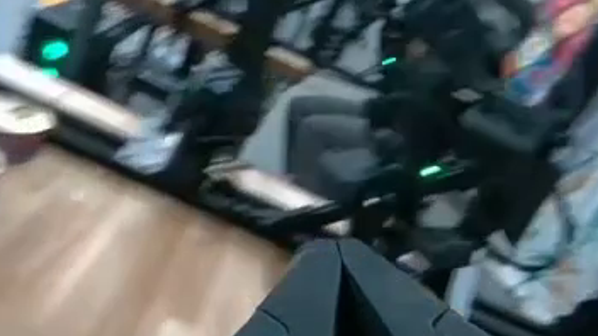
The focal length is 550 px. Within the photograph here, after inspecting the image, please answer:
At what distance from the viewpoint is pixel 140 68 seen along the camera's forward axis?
2.488 meters

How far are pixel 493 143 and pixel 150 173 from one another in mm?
414

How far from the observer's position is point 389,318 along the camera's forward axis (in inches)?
2.83

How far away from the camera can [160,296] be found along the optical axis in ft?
1.752

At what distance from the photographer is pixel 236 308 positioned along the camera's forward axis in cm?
56.9

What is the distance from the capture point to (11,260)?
48.4 centimetres

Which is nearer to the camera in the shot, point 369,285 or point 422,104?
point 369,285

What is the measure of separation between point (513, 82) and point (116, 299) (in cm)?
40.4

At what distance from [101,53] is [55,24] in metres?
0.188

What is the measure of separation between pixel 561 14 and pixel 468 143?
14.286 ft

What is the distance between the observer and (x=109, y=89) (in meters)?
2.367

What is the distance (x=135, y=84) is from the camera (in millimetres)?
2447

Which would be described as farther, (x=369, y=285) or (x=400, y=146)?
(x=400, y=146)

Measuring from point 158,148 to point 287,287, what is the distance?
0.689 metres

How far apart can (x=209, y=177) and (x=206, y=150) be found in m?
0.047

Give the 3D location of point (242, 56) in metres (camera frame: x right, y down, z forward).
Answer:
(-0.066, -0.128, 0.634)

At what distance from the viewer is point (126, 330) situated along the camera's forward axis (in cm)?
47.8

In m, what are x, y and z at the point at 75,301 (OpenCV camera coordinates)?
(-0.197, 0.118, 0.480)

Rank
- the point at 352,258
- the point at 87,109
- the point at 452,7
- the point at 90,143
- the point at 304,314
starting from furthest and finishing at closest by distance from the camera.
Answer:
the point at 87,109 → the point at 90,143 → the point at 452,7 → the point at 352,258 → the point at 304,314

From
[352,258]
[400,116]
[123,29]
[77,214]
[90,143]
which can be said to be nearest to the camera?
[352,258]

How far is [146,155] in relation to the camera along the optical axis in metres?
0.715

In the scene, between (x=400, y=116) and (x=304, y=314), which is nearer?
(x=304, y=314)

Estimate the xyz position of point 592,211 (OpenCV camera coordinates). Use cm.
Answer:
(154.7, 22.9, 291.7)
